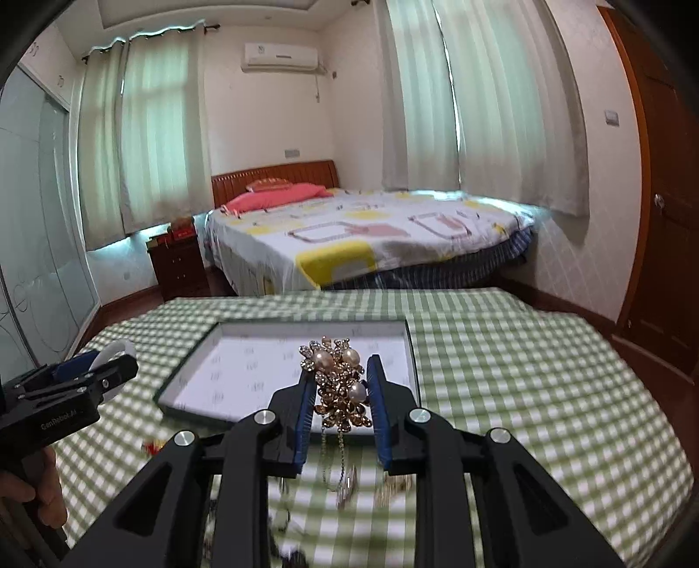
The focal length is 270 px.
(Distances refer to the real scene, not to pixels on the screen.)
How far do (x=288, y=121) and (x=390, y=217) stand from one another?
2.206 m

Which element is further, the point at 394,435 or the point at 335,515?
the point at 335,515

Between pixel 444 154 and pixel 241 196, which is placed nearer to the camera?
pixel 444 154

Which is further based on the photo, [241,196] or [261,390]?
[241,196]

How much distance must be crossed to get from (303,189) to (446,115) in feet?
4.568

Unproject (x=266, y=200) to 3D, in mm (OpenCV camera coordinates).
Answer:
(-614, -830, 2066)

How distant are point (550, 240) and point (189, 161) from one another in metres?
2.893

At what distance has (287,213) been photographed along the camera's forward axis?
4.879ft

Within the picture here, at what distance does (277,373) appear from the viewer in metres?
0.370

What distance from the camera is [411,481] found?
0.670 feet

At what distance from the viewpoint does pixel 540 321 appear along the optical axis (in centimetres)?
40.4

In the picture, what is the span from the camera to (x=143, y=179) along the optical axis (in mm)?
1741

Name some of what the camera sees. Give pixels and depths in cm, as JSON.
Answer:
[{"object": "bed", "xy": [350, 236], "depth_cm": 79.3}]

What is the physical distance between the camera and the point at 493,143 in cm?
121.6

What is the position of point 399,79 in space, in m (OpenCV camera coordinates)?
(0.470, -1.728, 1.518)

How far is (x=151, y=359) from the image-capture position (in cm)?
41.0

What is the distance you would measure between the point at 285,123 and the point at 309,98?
1.465 ft

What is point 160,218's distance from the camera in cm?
198.3
